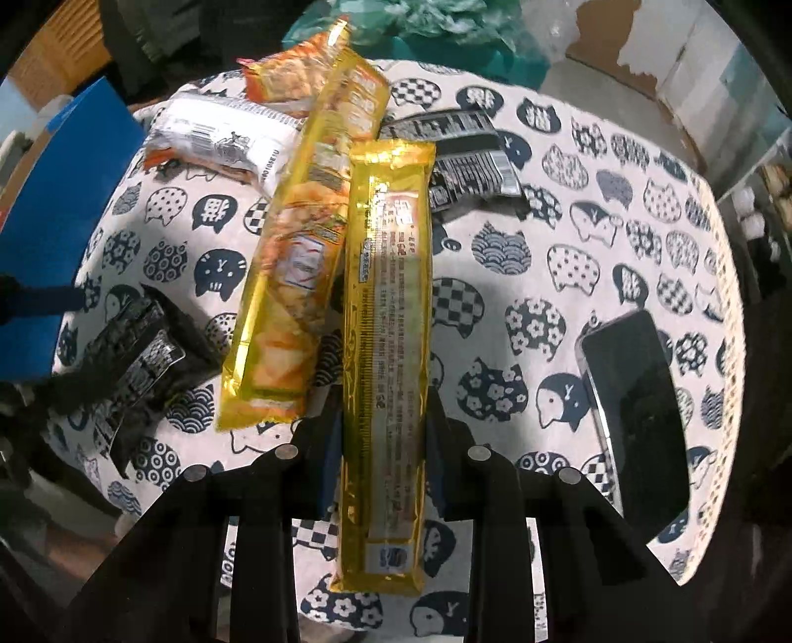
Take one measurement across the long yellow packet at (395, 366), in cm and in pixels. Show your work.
Physical size ~ 2.9 cm
Endpoints: (343, 365), (427, 368)
Apparent size = sqrt((427 - 343)**2 + (368 - 365)**2) = 84 px
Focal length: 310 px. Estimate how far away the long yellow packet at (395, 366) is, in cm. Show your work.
Distance = focal length * physical size / apparent size = 310 * 2.9 / 84 = 10.7 cm
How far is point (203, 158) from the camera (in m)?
0.161
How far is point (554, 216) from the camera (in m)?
0.181
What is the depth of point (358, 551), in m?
0.092
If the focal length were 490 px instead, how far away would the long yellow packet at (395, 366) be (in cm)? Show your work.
Distance = focal length * physical size / apparent size = 490 * 2.9 / 84 = 16.9 cm
